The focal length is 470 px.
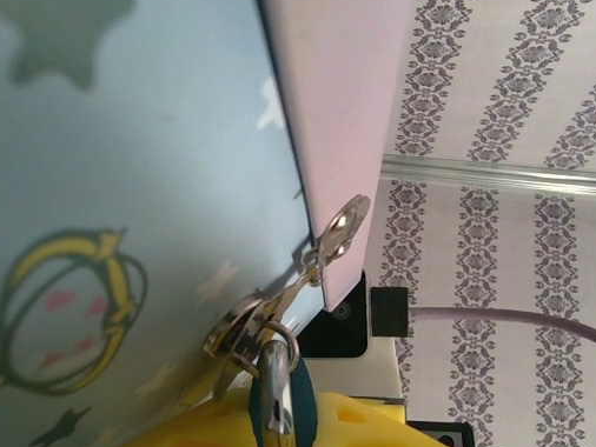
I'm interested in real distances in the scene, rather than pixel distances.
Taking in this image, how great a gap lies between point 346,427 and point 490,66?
0.731 meters

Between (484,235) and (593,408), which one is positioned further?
(484,235)

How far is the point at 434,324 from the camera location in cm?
80.7

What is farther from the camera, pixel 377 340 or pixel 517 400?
pixel 517 400

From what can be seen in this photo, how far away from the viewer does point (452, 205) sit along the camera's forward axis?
35.56 inches

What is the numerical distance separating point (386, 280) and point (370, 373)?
66.8cm

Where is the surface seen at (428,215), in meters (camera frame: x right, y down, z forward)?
(0.249, -0.014, 0.899)

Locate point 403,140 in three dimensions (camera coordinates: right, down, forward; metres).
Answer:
(0.199, -0.156, 0.891)

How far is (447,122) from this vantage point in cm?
82.5

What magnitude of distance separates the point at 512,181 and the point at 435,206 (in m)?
0.150

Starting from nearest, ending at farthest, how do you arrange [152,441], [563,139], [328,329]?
[152,441] → [328,329] → [563,139]

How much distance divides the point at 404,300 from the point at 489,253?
27.95 inches

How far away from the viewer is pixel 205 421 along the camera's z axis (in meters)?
0.073

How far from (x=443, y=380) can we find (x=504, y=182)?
0.394 metres

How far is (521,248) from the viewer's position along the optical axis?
85.0cm

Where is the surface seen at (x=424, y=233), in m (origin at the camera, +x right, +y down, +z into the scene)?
(0.239, 0.020, 0.884)

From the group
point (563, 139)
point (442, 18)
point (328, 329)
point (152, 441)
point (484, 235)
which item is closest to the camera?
point (152, 441)

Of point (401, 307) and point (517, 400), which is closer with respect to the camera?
point (401, 307)

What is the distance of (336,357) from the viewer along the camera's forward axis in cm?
19.9

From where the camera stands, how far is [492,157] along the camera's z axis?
2.896ft

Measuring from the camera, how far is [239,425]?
7.3cm

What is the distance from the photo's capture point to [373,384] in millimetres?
195
